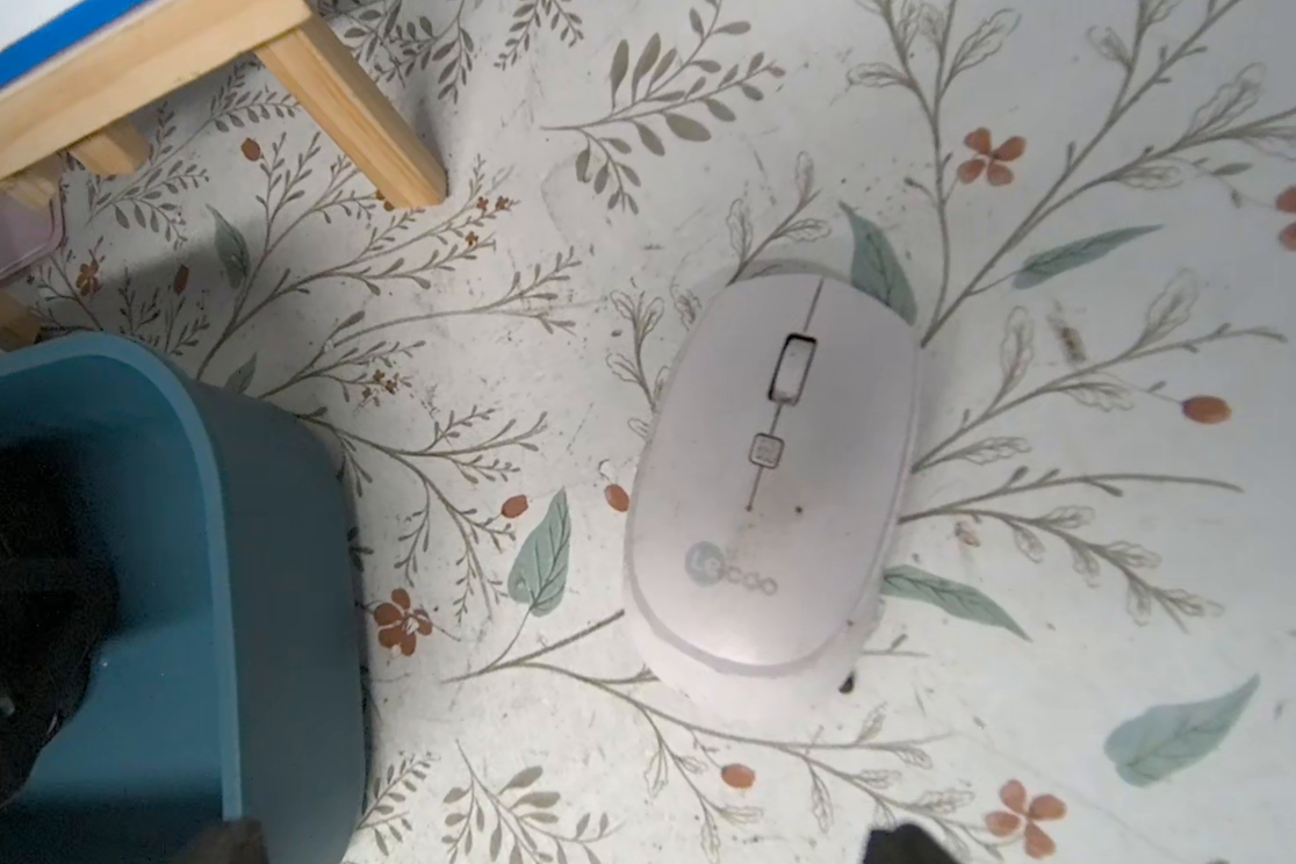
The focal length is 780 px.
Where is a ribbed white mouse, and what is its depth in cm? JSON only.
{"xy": [778, 454], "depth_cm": 17.4}
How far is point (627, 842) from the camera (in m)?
0.20
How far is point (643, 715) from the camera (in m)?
0.21
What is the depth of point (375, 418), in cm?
24.7
